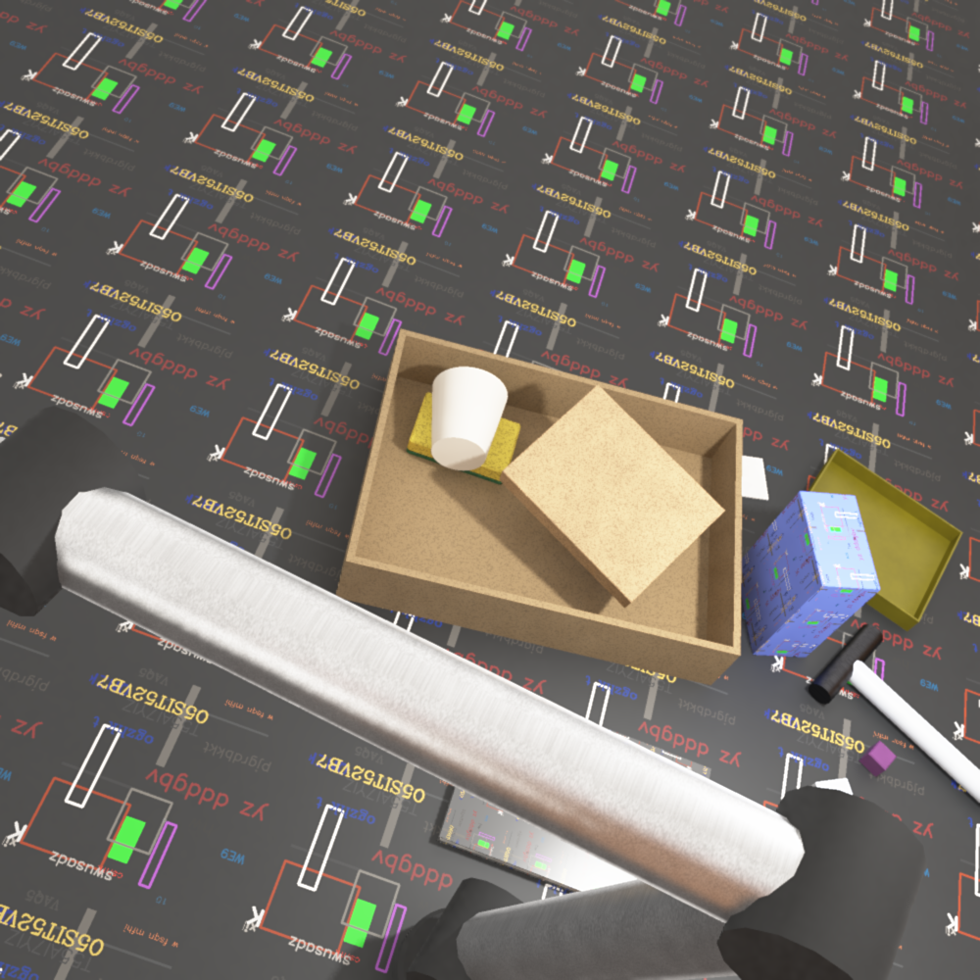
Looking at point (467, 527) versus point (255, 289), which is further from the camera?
point (255, 289)

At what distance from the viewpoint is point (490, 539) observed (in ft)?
4.108

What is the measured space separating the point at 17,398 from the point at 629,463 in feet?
2.076

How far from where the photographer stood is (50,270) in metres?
1.305

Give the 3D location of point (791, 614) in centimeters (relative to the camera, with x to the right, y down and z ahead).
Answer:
(30.3, 12.6, 118.3)

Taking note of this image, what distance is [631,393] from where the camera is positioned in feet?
4.315

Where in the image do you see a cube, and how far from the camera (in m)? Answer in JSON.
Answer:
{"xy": [877, 759], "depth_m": 1.199}

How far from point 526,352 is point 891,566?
0.495m

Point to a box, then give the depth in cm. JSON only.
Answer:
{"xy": [807, 574], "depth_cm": 115.8}

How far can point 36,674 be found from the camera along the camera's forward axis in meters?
1.060

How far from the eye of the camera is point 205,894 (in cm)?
99.5

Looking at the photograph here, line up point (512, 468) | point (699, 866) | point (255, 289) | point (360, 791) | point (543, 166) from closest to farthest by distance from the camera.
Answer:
point (699, 866) < point (360, 791) < point (512, 468) < point (255, 289) < point (543, 166)

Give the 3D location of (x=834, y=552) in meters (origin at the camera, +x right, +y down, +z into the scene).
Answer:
(0.338, 0.061, 1.153)

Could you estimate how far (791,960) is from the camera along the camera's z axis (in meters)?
0.557

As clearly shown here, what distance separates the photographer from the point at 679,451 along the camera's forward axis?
138.2 centimetres

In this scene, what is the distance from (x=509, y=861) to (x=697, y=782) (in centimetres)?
51.2

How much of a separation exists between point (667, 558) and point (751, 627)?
0.158m

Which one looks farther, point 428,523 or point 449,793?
point 428,523

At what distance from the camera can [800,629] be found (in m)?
1.210
